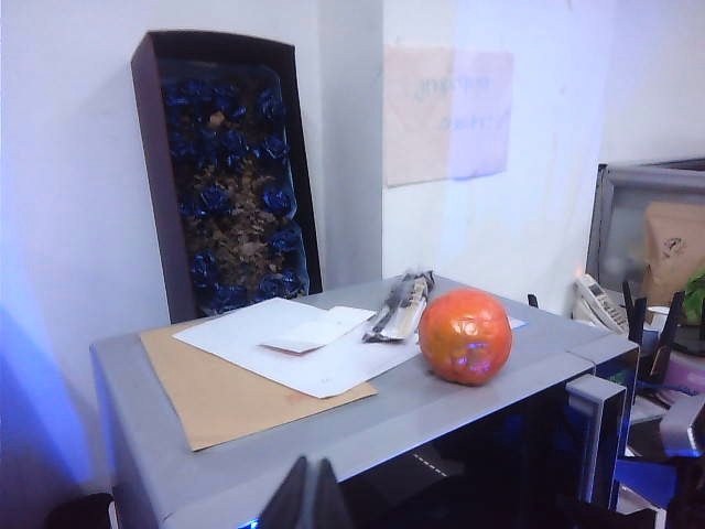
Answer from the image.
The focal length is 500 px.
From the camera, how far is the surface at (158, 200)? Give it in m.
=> Roughly 0.738m from the viewpoint.
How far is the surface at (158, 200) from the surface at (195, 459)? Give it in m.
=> They're about 0.510m apart.
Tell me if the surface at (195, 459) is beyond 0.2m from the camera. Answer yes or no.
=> Yes
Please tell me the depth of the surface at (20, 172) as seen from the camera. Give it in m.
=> Estimated at 0.694m.
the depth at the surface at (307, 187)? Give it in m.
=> Around 0.797m.
